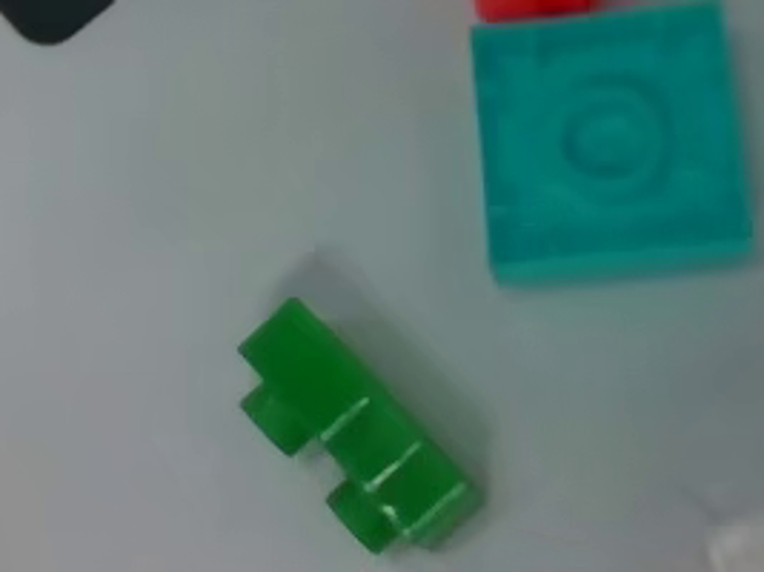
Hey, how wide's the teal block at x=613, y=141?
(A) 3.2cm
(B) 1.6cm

A

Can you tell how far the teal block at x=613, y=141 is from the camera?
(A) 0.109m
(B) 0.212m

B

